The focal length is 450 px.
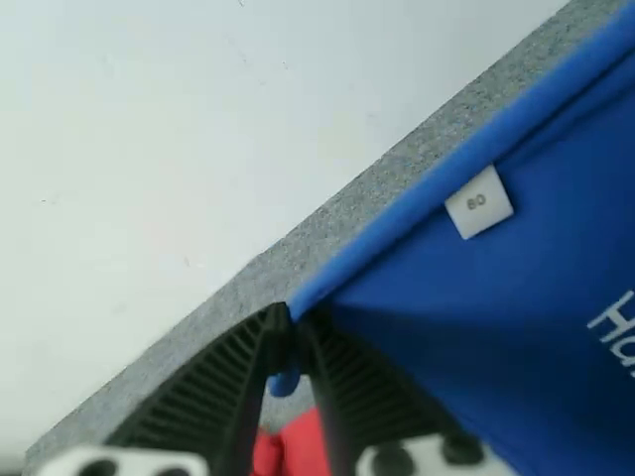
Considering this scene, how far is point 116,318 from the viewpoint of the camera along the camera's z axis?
419 mm

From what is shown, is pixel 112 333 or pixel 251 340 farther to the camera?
pixel 112 333

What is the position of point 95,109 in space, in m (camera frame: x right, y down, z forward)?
(-0.132, -0.077, 0.281)

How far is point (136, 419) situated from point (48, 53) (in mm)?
240

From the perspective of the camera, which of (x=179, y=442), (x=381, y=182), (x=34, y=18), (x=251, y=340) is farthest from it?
(x=381, y=182)

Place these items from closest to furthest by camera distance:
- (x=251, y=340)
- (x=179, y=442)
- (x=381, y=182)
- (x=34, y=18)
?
(x=179, y=442) < (x=251, y=340) < (x=34, y=18) < (x=381, y=182)

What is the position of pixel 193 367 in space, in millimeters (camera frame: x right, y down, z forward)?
(-26, 30, 102)

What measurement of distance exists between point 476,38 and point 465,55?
1.3cm

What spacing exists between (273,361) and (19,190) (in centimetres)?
27.3

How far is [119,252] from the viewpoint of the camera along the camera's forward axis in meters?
0.373

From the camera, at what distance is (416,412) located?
0.088 meters

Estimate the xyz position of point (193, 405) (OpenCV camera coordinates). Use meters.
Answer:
(-0.023, 0.034, 0.091)

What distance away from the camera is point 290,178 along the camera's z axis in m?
0.374

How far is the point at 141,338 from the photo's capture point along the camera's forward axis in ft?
1.426

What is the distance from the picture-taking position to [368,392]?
9.4cm

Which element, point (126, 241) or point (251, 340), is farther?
point (126, 241)

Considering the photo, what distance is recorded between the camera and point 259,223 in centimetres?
39.7

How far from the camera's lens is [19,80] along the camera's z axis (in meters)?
0.257

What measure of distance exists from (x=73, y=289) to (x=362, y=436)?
14.52 inches

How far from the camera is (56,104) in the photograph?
0.895 ft

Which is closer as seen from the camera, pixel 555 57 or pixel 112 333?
pixel 555 57

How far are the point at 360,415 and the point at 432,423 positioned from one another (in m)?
0.013

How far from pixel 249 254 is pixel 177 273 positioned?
0.066m
